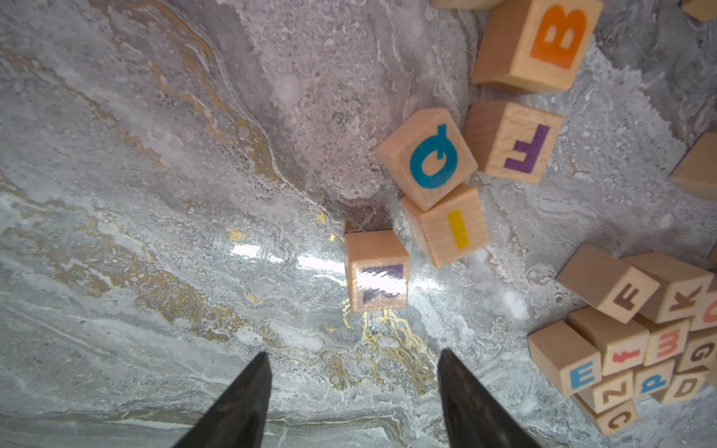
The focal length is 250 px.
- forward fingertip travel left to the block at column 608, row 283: 5.4 cm.
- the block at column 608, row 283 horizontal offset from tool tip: 15.1 cm to the right.
